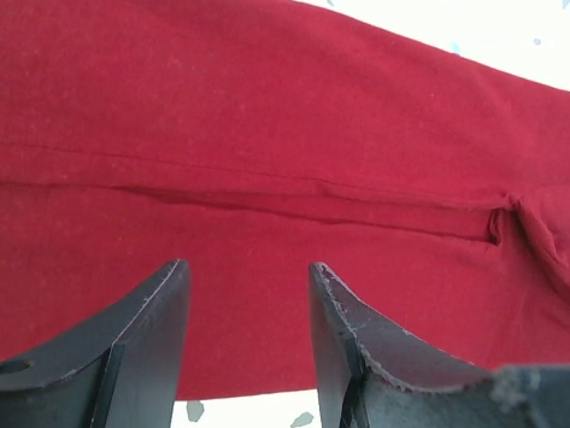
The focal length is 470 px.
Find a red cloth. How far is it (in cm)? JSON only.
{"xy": [135, 110], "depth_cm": 24.8}
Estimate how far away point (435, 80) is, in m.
0.35
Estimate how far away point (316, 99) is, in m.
0.30
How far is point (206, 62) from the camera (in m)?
0.27
